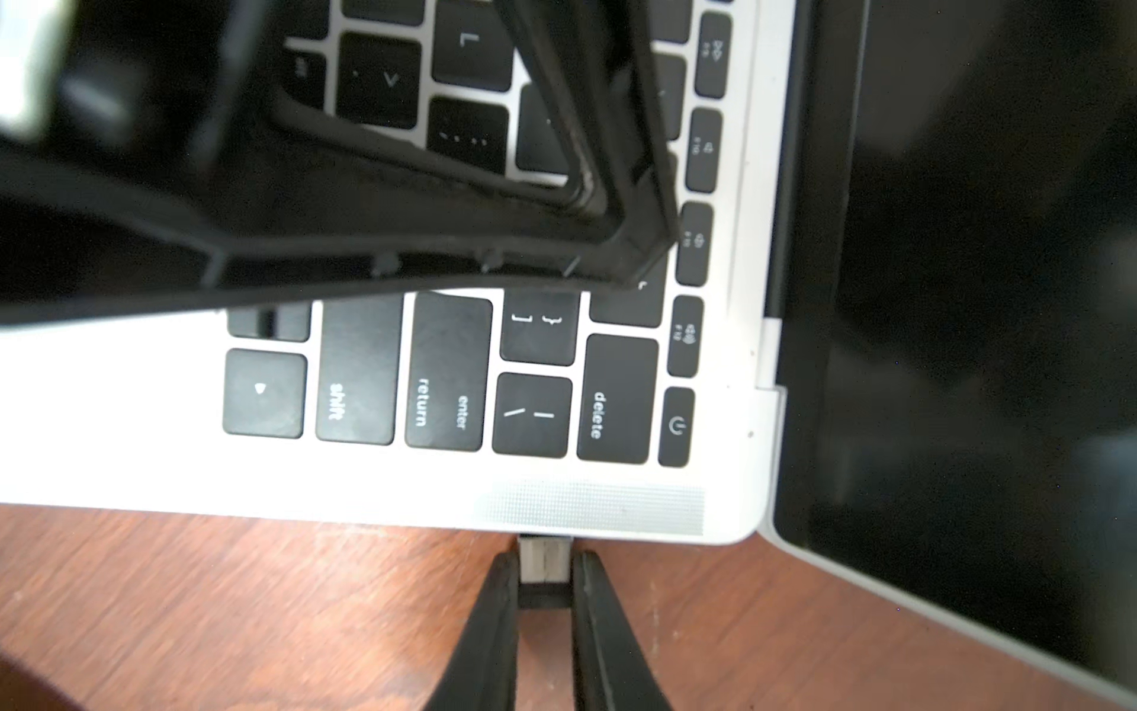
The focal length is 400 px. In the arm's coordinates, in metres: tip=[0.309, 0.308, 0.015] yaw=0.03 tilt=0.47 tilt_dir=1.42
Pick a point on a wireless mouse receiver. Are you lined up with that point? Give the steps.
Wireless mouse receiver: at (545, 554)
Going straight down, the gripper lands at: (558, 579)
Offset right in the image ≈ -0.003 m
Offset up in the image ≈ 0.006 m
Image right, in the arm's axes = (cos(yaw), sin(yaw)) = (cos(0.03), sin(0.03)) = (1.000, 0.030)
Image up, in the arm's axes = (-sin(yaw), cos(yaw)) = (-0.030, 1.000)
Move = offset right * image right + offset up * image up = -0.003 * (1.000, 0.030) + 0.006 * (-0.030, 1.000) = (-0.003, 0.006) m
Goal = tip + move = (0.309, 0.308) + (-0.003, 0.006) = (0.306, 0.314) m
Length of the move = sqrt((-0.003)^2 + 0.006^2) = 0.007 m
Lined up (within 0.02 m)? 0.007 < 0.02, so yes
